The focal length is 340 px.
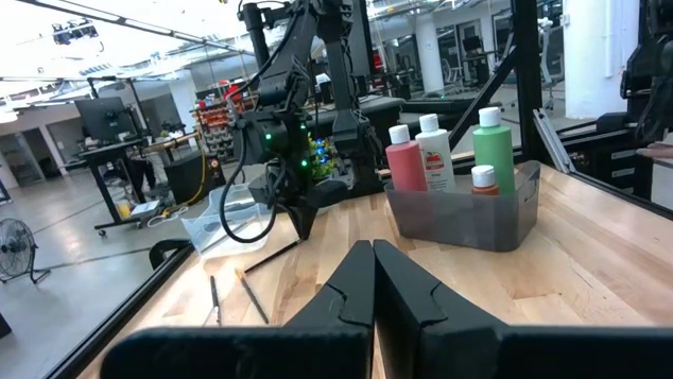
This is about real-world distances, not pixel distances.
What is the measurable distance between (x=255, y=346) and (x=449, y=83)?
4.754 m

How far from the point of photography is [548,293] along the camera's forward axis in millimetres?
344

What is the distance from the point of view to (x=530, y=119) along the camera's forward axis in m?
0.715

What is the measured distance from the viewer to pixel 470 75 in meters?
4.257

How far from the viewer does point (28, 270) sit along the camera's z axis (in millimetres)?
3130

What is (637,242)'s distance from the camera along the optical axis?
0.388m

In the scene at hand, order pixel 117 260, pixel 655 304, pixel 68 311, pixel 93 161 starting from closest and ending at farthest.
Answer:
1. pixel 655 304
2. pixel 68 311
3. pixel 117 260
4. pixel 93 161

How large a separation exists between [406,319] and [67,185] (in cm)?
617.2

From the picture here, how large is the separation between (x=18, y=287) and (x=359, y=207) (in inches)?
148.14

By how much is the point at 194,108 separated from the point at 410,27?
9.690 feet

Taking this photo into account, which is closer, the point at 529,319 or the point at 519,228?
the point at 529,319

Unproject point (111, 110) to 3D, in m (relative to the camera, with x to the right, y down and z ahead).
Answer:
(-2.467, -0.863, 3.784)

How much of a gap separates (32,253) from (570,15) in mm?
5583

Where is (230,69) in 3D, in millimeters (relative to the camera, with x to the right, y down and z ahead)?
(-1459, -1658, 4774)

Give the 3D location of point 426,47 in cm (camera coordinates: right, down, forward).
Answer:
(112.3, -177.7, 428.6)

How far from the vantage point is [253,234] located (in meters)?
0.684

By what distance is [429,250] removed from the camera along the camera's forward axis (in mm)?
482

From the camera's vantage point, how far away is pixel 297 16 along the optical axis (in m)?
0.602

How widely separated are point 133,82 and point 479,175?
529.6 cm

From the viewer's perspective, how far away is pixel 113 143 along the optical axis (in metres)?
3.714

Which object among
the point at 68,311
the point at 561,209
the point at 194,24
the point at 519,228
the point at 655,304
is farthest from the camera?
the point at 194,24

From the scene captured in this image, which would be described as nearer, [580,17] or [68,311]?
[68,311]

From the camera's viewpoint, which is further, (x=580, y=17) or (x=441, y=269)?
(x=580, y=17)
